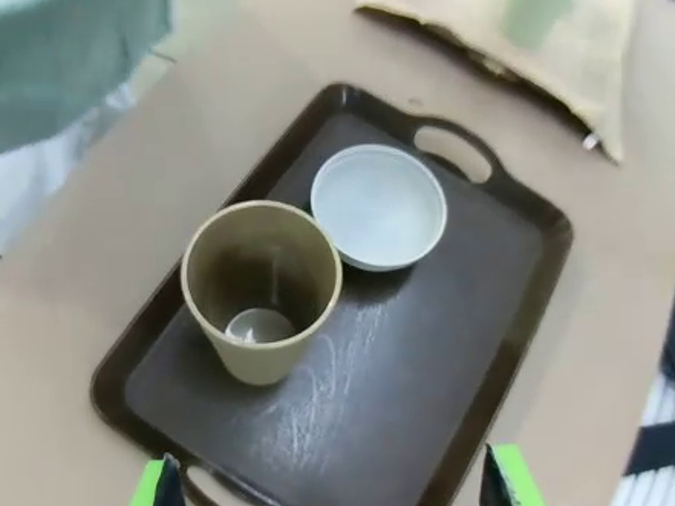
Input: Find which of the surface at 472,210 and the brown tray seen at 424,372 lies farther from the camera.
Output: The surface at 472,210
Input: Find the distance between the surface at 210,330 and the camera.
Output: Around 0.280 m
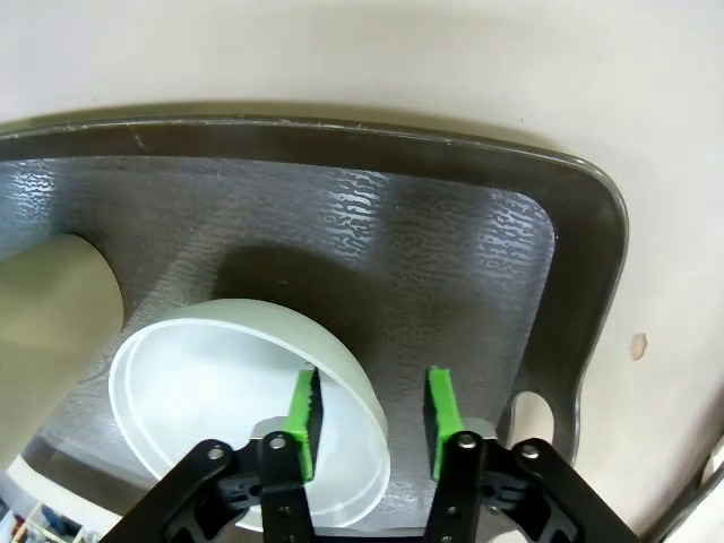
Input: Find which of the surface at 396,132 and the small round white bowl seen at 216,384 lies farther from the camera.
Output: The small round white bowl seen at 216,384
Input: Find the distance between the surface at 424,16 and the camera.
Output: Around 0.125 m
